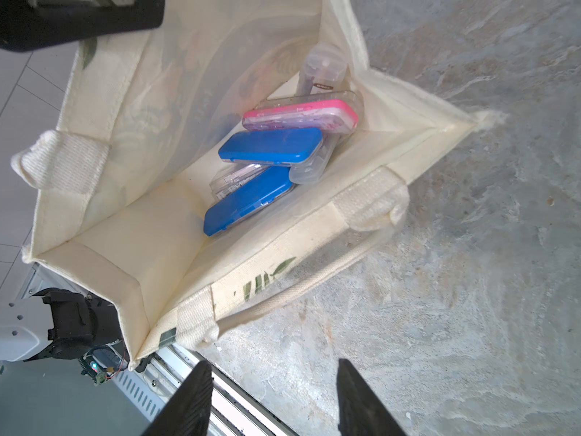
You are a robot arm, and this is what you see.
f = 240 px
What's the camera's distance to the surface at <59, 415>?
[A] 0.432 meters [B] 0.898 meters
[A]
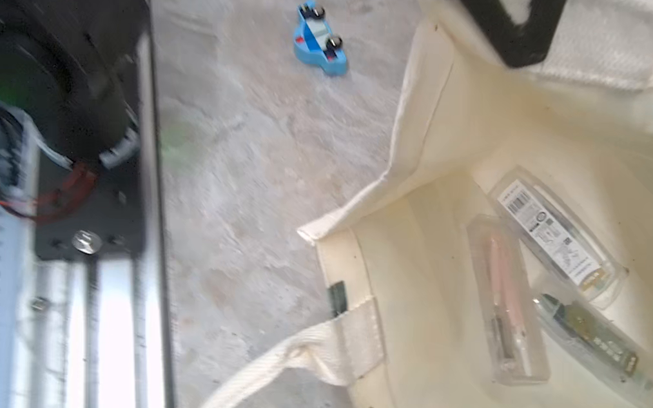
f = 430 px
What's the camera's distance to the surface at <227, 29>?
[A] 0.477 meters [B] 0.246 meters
[A]
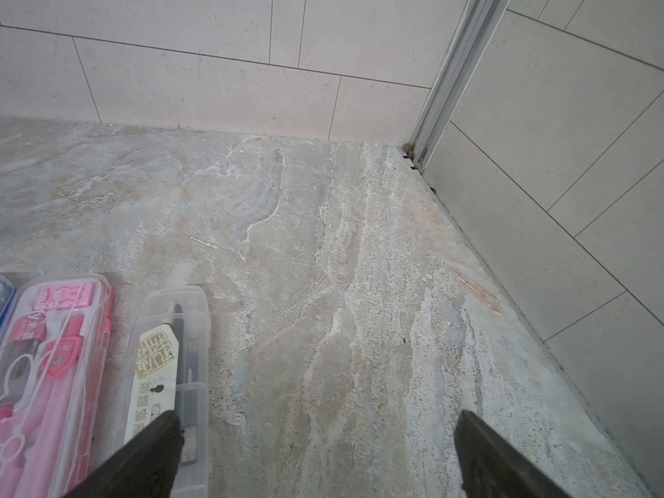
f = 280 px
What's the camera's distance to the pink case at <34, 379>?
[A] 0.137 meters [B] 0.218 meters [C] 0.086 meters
[A]
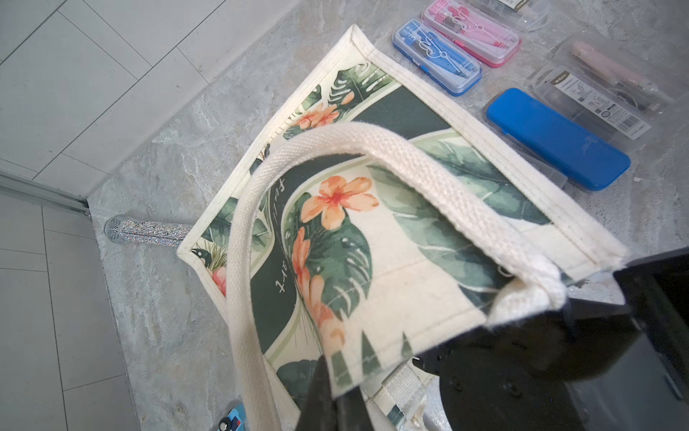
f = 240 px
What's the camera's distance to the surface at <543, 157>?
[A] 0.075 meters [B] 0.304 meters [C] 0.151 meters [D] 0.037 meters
[B]
